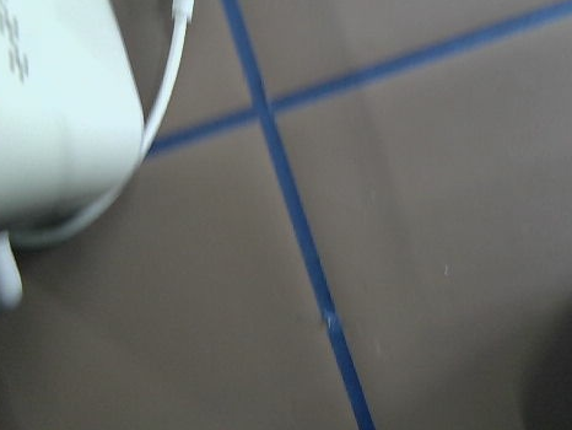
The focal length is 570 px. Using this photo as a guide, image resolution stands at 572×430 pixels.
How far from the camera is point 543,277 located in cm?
33.6

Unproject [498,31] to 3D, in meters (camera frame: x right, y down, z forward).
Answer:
(0.124, -0.107, 0.323)

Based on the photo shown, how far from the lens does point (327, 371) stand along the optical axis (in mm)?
352

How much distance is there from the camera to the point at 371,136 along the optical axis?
0.336 meters

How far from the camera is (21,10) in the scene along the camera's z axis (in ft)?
0.678

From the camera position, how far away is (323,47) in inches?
13.08

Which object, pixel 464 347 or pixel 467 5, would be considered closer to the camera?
pixel 467 5

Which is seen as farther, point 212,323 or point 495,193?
point 212,323

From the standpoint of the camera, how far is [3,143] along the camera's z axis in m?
0.190

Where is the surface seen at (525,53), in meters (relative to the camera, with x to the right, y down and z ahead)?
(0.140, -0.094, 0.323)

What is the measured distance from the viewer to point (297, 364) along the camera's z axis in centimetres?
35.3

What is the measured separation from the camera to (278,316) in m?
0.351

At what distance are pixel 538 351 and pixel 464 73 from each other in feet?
0.569

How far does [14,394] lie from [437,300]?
270 mm

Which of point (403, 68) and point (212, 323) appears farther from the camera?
point (212, 323)

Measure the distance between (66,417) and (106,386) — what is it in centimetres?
3.3

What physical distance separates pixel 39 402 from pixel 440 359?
250 millimetres

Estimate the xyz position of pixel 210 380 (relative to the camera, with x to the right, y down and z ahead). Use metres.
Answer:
(-0.046, 0.102, 0.359)

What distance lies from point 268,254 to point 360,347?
80 mm

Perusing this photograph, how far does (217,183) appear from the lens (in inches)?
13.62

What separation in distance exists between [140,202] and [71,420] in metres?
0.145
